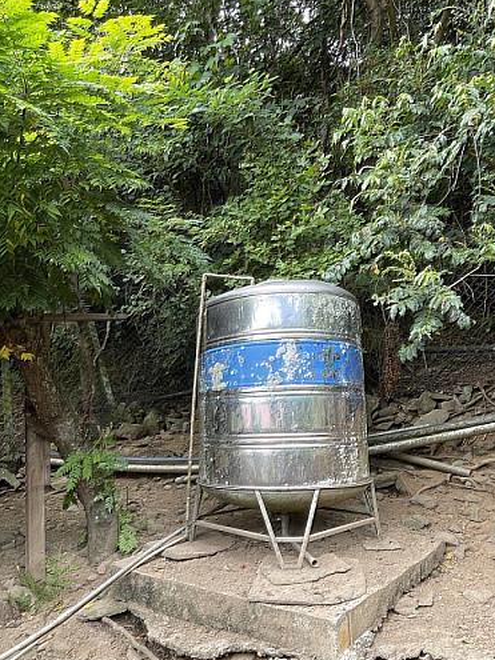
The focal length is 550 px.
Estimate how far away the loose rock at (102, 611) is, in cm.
394.1
